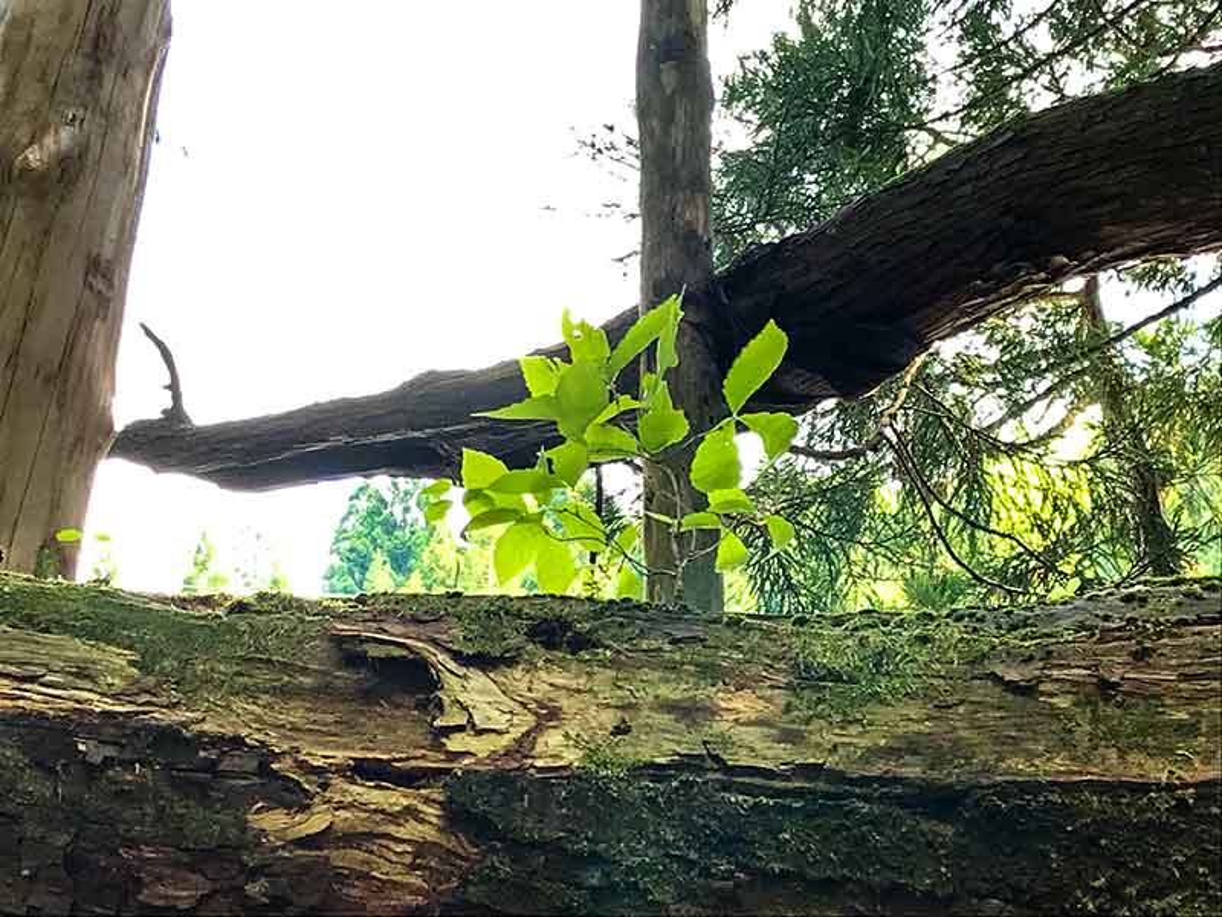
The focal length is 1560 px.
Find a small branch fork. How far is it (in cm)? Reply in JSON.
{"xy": [173, 385], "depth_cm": 280.9}
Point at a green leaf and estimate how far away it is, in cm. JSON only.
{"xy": [755, 366], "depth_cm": 154.9}
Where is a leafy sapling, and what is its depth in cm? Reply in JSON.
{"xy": [616, 437], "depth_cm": 156.0}
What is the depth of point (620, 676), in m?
1.44
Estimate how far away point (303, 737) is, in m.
1.42
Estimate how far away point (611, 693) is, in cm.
143.3
